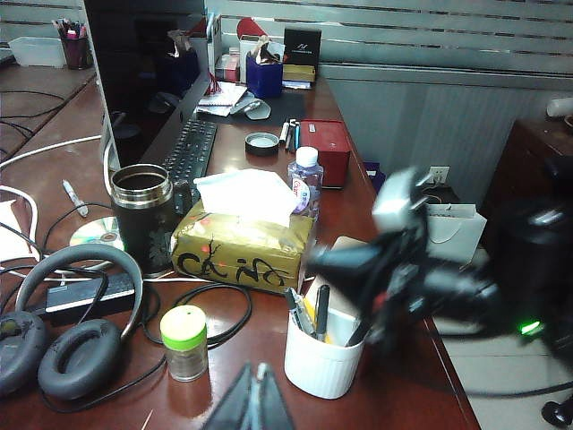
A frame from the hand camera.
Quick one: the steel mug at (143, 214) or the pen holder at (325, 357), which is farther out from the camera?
The steel mug.

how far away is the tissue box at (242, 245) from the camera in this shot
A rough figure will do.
About 569 millimeters.

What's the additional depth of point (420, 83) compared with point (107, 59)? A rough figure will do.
About 1049 millimeters.

